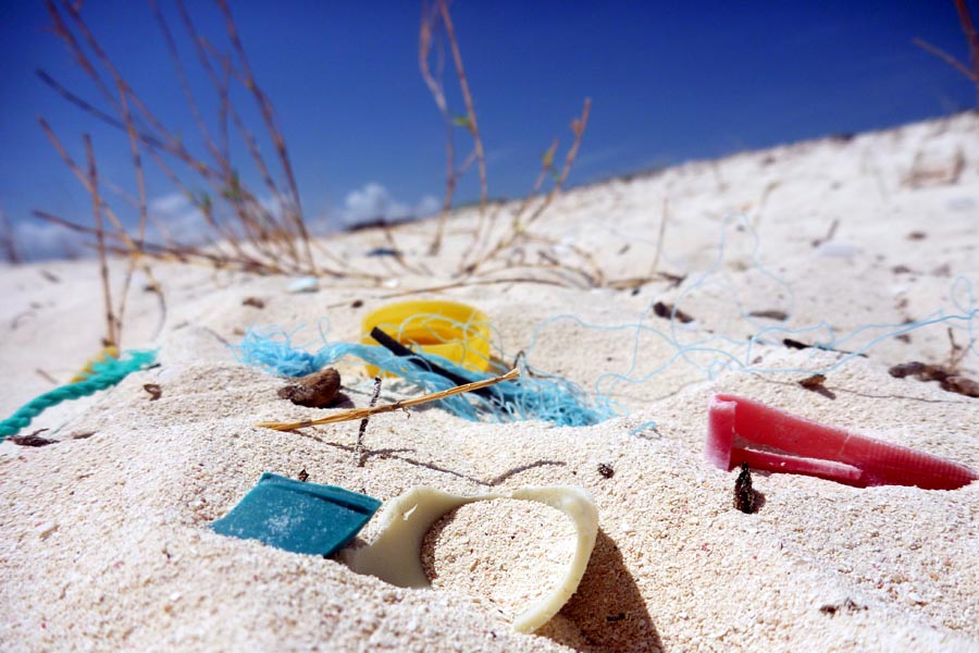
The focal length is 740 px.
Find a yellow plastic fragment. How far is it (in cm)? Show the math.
Position in the image: (435, 331)
Edge pixels: (363, 319), (490, 342)
Span in pixels = √((490 - 363)² + (342 - 319)²) = 129 px
Real span ≈ 4.9 cm
Distance from the camera = focal length × real span / span in pixels = 740 × 4.9 / 129 = 28.1 cm
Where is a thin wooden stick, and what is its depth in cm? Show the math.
Position in the image: (389, 407)
Edge pixels: (255, 424), (518, 377)
Span in pixels = √((518 - 255)² + (424 - 377)²) = 267 px
Real span ≈ 6.4 cm
Distance from the camera = focal length × real span / span in pixels = 740 × 6.4 / 267 = 17.7 cm
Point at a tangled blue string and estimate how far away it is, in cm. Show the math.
Position in the image: (470, 407)
Edge pixels: (238, 345), (610, 414)
Span in pixels = √((610 - 238)² + (414 - 345)²) = 378 px
Real span ≈ 11.8 cm
Distance from the camera = focal length × real span / span in pixels = 740 × 11.8 / 378 = 23.1 cm
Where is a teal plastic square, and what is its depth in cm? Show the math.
Position in the image: (298, 516)
Edge pixels: (211, 525), (379, 507)
Span in pixels = √((379 - 211)² + (525 - 507)²) = 169 px
Real span ≈ 3.2 cm
Distance from the camera = focal length × real span / span in pixels = 740 × 3.2 / 169 = 14.0 cm
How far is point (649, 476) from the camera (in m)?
0.17
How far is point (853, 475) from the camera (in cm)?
17.4
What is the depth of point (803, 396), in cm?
20.9
